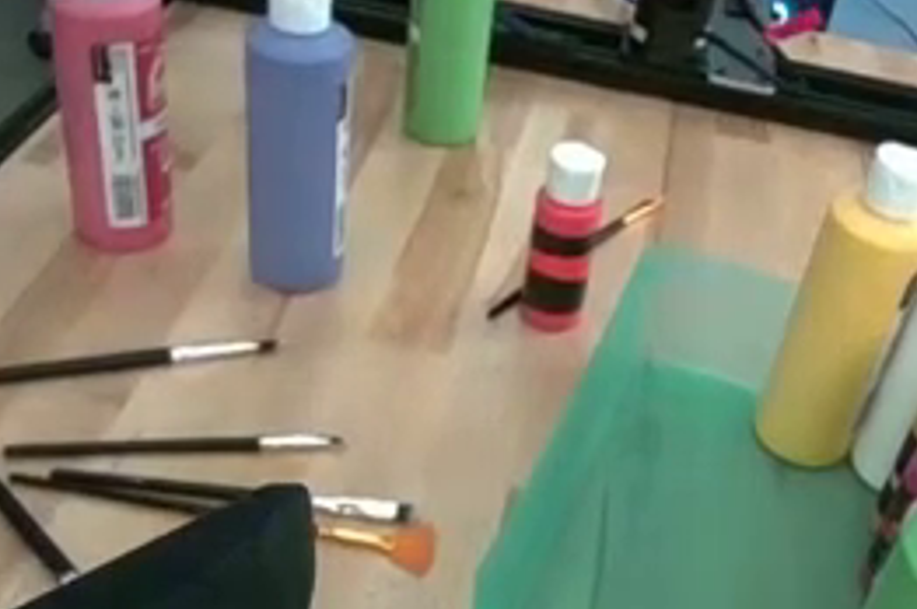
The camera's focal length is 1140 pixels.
After an up-down flip of the picture, where would the pink paint bottle at (106, 5) sit relative to the yellow bottle at (876, 232): left or right? -> left
Split the photo with one vertical cut so the yellow bottle at (876, 232) and the pink paint bottle at (106, 5) land in different parts: is the pink paint bottle at (106, 5) in the right or left part? -> left
